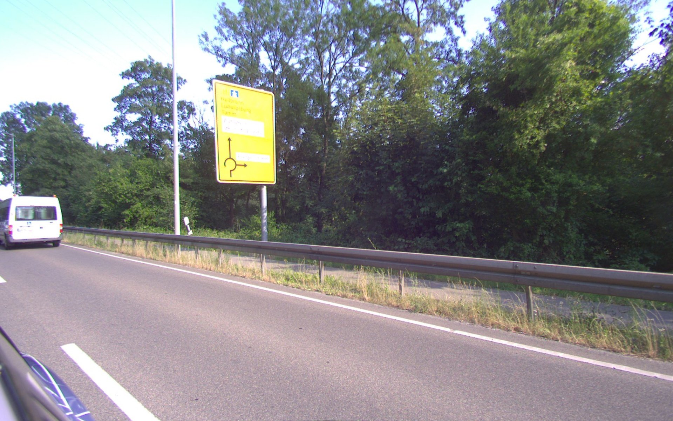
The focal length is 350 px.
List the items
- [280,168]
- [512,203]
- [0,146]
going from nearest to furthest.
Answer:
1. [512,203]
2. [280,168]
3. [0,146]

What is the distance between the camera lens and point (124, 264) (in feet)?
34.9

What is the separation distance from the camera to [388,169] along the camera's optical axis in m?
9.96

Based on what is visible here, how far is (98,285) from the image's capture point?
740 centimetres

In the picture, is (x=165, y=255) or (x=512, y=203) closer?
(x=512, y=203)

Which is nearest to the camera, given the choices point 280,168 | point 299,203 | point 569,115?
point 569,115

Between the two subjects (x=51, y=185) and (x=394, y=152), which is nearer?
(x=394, y=152)

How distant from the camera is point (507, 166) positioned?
26.1ft

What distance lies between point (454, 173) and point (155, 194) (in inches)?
916

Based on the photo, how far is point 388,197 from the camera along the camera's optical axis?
10.9m

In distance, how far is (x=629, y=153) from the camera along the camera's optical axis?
8.56 m

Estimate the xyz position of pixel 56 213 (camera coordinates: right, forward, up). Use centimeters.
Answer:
(-1110, 1415, -15)

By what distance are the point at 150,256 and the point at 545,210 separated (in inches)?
460

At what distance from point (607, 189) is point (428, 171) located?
4.51 metres

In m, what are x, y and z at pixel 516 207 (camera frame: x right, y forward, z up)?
(4.49, 8.49, 0.04)

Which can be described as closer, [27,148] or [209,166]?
[209,166]

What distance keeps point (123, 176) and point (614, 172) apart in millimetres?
31954

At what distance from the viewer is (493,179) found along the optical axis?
9.00 meters

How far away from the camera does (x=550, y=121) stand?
6.85m

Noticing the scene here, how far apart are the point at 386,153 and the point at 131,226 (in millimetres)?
24875

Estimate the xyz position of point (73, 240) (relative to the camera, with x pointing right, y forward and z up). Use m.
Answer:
(-10.61, 14.39, -1.23)

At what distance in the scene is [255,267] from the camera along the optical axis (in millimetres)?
10133

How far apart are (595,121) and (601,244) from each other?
2804mm
